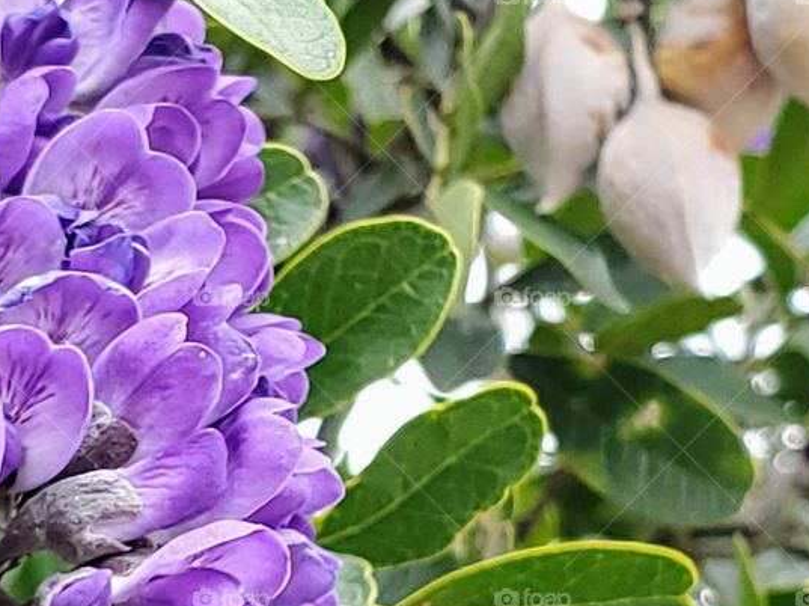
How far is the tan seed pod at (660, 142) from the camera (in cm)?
23.8
